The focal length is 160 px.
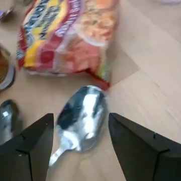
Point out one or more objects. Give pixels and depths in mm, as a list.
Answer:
- silver spoon (82, 118): 138 mm

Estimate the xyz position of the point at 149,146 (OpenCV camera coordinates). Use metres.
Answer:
(0.022, 0.022, 0.067)

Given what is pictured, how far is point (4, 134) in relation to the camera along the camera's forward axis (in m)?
0.139

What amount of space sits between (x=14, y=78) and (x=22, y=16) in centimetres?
11.5

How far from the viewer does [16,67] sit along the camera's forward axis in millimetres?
192

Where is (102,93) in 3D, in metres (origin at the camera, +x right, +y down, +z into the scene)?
(0.010, 0.003, 0.146)

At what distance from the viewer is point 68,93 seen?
165mm

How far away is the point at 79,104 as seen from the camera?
142 mm

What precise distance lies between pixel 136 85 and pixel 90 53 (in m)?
0.053

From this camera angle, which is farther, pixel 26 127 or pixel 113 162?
pixel 26 127

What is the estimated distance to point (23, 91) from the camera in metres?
0.175

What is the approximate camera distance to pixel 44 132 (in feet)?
0.244

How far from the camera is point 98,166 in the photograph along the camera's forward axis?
0.131 meters

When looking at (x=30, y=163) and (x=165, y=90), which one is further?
(x=165, y=90)

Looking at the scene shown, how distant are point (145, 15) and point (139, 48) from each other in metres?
0.048

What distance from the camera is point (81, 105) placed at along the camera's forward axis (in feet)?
0.463

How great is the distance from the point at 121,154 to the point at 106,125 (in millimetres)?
56

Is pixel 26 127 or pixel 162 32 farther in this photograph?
pixel 162 32
